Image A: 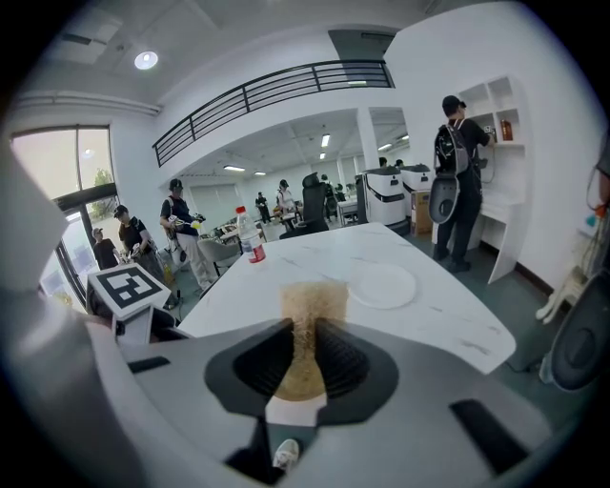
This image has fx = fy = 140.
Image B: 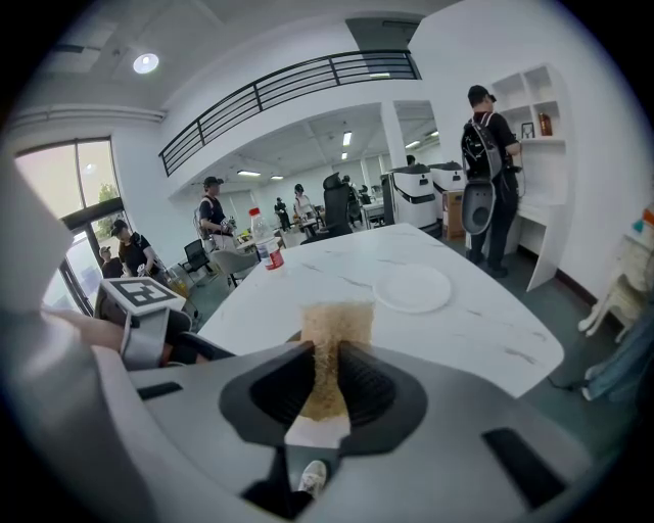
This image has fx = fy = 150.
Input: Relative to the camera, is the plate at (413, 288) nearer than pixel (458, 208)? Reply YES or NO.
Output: YES
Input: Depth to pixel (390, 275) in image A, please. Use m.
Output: 0.31 metres
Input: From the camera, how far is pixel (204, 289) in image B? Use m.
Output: 2.70 metres
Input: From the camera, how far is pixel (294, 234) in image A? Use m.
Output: 1.78 metres
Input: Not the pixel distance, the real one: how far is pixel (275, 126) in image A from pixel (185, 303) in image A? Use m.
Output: 3.47 metres
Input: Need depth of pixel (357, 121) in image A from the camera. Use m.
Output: 2.20 metres
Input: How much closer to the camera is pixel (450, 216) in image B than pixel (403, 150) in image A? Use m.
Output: 2.99 metres
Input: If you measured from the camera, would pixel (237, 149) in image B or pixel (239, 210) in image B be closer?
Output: Pixel (237, 149) in image B
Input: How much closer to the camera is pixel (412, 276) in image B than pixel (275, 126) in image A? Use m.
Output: 1.93 metres
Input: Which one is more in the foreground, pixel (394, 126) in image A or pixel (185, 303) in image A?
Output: Pixel (185, 303) in image A
